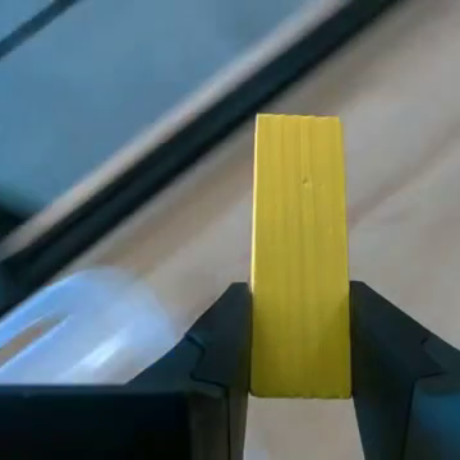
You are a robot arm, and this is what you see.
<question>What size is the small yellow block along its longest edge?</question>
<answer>0.069 m</answer>
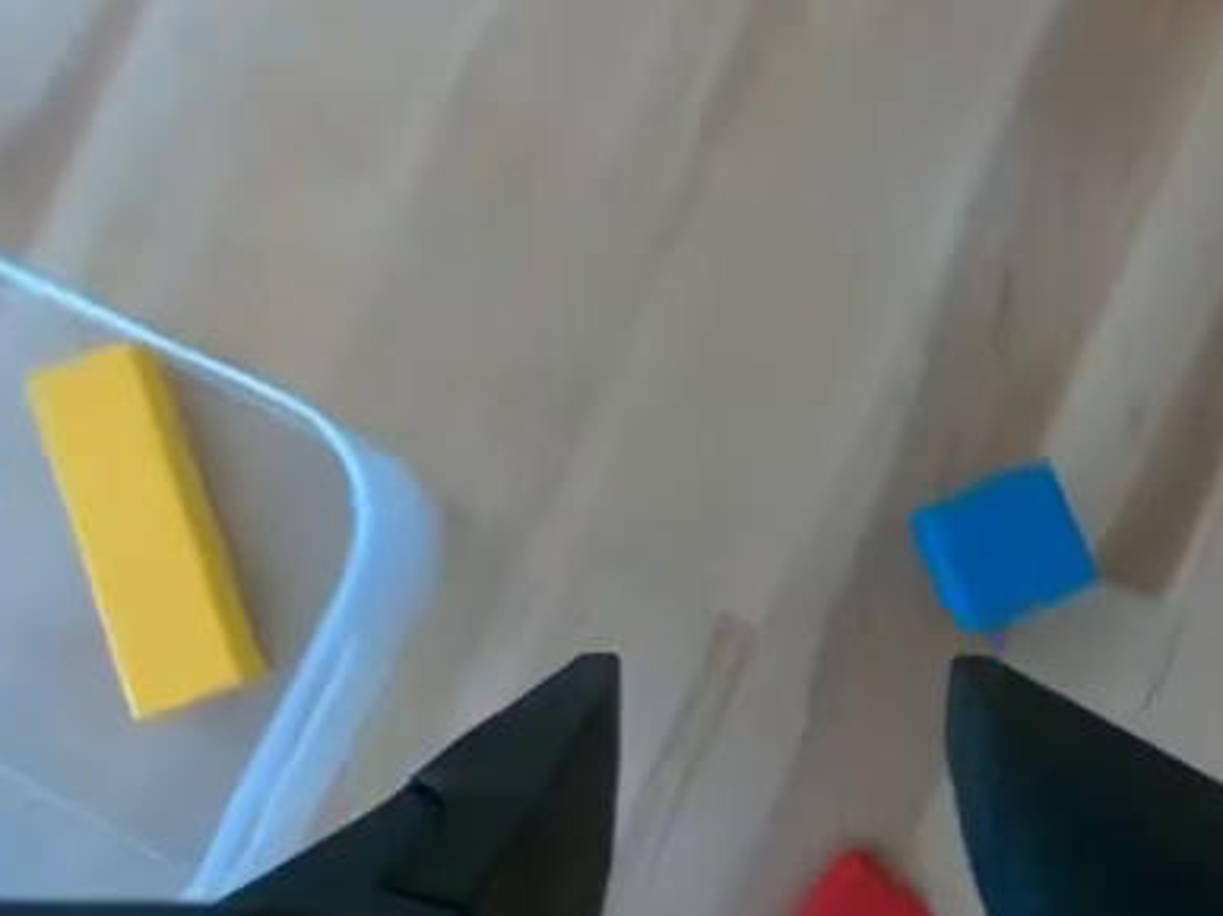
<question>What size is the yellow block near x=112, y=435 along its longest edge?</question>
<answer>0.090 m</answer>
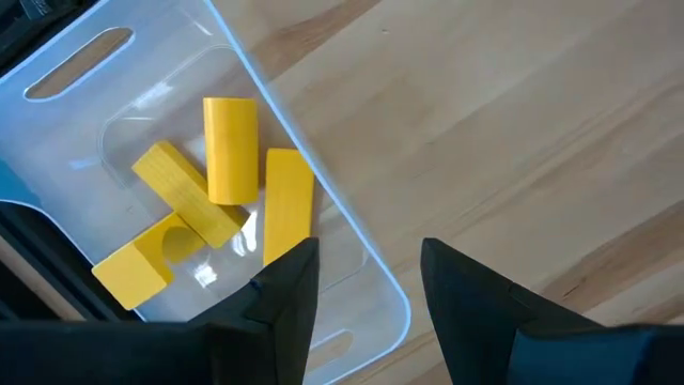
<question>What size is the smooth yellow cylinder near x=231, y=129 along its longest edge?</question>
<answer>0.060 m</answer>
